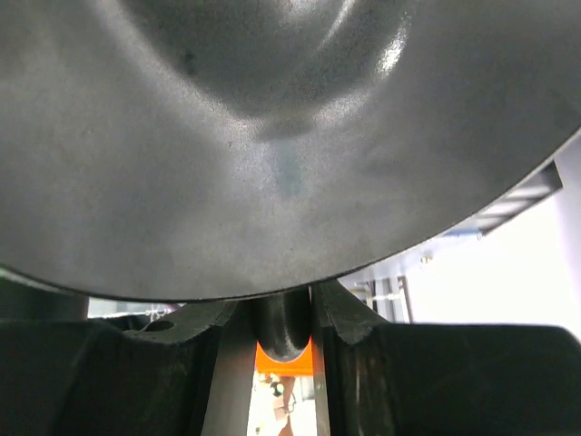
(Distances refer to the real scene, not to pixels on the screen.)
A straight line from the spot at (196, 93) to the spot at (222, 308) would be 6 centimeters long.
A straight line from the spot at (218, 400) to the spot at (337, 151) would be 7 centimeters long.
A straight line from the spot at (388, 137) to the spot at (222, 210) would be 5 centimeters long.
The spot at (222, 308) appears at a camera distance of 9 centimeters.
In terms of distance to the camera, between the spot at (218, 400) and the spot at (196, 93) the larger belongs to the spot at (196, 93).
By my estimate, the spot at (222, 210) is 10 centimeters from the camera.
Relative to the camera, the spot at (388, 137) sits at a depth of 10 centimeters.
